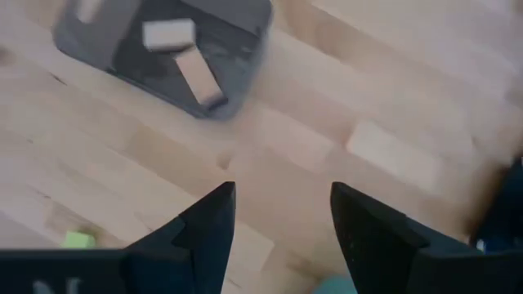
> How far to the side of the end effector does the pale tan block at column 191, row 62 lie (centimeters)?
9.0 cm to the left.
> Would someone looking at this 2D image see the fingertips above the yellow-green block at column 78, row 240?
Yes.
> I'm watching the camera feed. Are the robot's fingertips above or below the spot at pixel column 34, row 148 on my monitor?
Below.
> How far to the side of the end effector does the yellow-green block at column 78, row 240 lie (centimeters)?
23.6 cm to the left.
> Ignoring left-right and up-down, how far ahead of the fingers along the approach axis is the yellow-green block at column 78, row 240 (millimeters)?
168 mm.
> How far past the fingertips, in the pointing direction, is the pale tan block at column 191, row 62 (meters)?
0.225 m.
